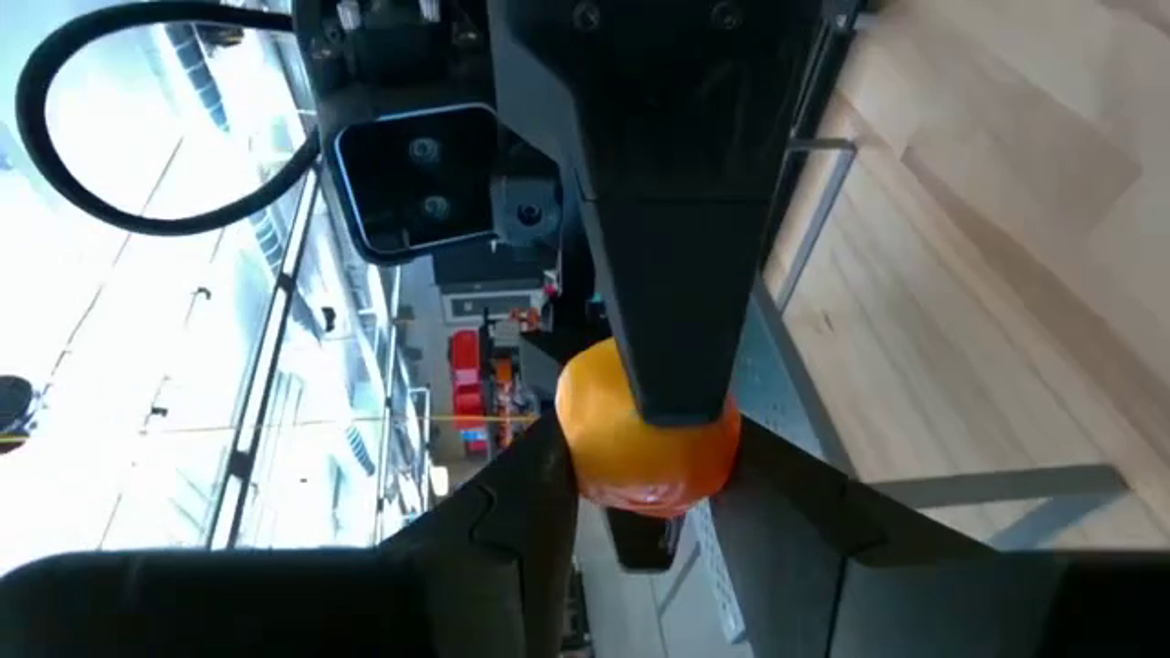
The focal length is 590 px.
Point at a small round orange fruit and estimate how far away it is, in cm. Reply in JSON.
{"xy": [648, 466], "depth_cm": 8.4}
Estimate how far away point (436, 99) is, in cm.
15.3
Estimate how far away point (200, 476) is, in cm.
311.2
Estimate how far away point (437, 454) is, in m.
4.437
